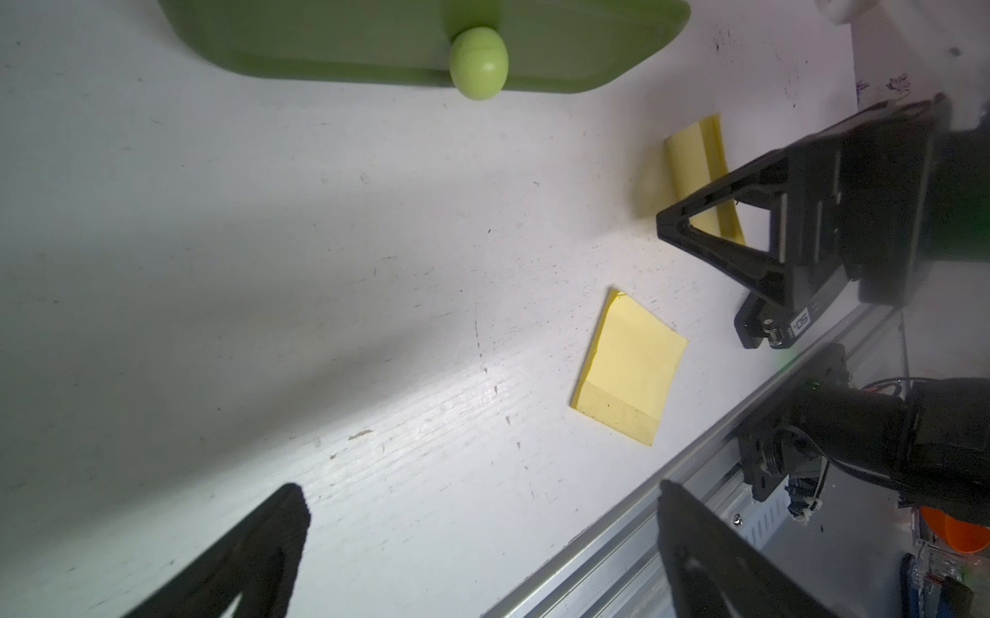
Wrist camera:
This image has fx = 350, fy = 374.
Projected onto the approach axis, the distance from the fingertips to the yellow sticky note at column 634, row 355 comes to 13.3 cm.
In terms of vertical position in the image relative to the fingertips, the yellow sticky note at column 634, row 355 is further up.
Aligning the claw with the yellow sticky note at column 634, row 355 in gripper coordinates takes 9.8 cm to the right and 4.6 cm down.
